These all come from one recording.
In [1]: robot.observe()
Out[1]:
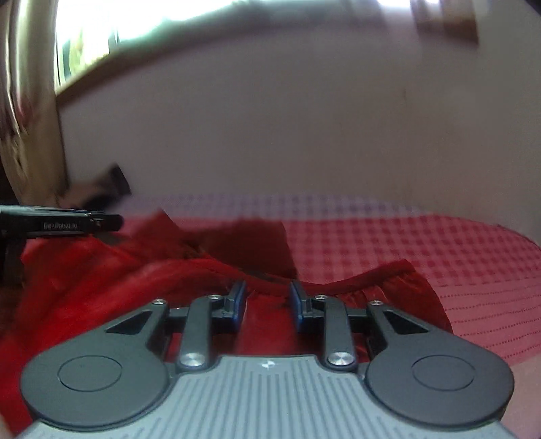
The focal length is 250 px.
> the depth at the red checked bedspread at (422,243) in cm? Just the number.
31.9
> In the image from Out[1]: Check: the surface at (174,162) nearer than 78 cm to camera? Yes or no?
Yes.
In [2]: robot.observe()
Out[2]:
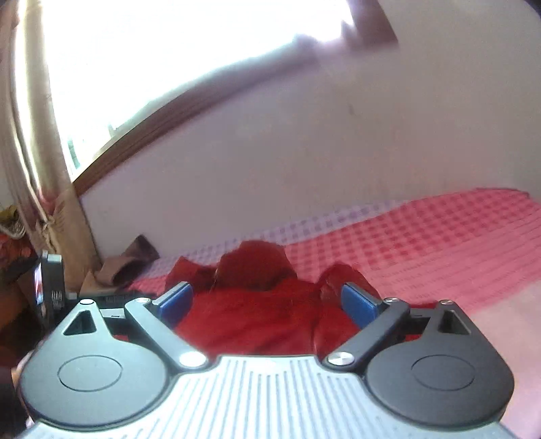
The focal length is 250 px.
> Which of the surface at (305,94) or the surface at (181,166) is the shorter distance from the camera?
surface at (305,94)
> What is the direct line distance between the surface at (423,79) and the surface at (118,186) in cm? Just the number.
78.8
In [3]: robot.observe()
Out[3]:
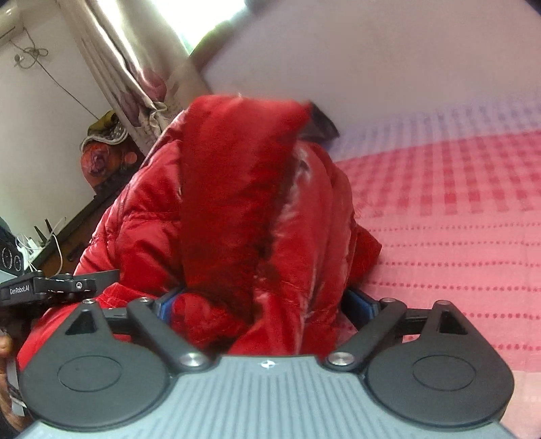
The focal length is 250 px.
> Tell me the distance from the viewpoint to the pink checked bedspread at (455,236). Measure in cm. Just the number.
15.8
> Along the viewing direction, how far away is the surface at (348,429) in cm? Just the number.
3.9
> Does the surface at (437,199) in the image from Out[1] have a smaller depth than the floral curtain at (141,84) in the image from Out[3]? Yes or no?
Yes.
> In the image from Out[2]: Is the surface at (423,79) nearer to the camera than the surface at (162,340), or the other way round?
surface at (162,340)
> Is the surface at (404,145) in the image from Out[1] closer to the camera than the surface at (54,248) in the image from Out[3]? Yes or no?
Yes.
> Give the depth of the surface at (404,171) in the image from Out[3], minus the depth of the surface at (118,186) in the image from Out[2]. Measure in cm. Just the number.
-38.8
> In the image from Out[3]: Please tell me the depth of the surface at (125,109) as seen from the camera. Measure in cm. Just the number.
63.9
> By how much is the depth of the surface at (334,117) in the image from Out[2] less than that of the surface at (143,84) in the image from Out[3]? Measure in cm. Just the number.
13.2
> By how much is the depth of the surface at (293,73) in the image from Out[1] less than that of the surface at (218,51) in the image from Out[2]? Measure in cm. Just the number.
13.8
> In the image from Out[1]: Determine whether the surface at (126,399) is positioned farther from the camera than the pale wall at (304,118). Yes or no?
No.
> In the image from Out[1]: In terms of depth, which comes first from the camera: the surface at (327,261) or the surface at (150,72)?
surface at (327,261)
